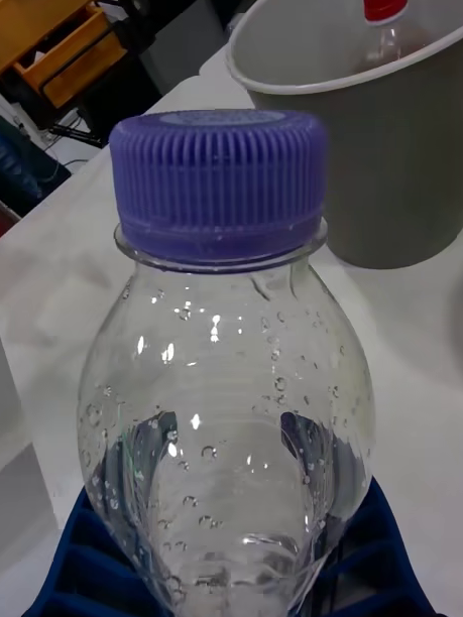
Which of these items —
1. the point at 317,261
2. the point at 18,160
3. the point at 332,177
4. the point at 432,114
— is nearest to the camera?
the point at 432,114

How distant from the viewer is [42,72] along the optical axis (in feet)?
3.323

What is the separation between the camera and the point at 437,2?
0.329m

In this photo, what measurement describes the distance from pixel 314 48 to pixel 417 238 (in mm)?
206

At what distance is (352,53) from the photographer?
0.384 m

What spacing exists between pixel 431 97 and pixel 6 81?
126.6 cm

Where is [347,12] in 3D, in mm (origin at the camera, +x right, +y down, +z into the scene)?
(107, -274, 362)

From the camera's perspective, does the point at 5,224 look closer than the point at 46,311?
No

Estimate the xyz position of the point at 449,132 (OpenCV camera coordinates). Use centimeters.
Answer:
(15.2, -12.3, 27.5)

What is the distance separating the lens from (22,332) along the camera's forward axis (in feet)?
1.984

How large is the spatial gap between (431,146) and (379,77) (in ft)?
0.260

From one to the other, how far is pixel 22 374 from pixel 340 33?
0.562 m

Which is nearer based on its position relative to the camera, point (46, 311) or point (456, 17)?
point (456, 17)

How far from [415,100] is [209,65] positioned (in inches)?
28.15

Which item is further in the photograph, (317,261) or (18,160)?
(18,160)

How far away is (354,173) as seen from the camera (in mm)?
298

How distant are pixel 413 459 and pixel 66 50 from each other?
3.950 ft

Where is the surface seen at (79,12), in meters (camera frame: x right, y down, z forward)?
(-0.431, -0.839, 1.098)

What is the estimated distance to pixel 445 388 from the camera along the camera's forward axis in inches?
13.07

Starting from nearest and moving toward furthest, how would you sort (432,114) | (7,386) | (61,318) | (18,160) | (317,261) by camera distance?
(432,114), (317,261), (61,318), (7,386), (18,160)

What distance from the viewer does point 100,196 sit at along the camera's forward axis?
2.399ft

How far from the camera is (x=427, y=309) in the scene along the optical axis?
0.373 meters

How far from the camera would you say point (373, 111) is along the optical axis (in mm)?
246
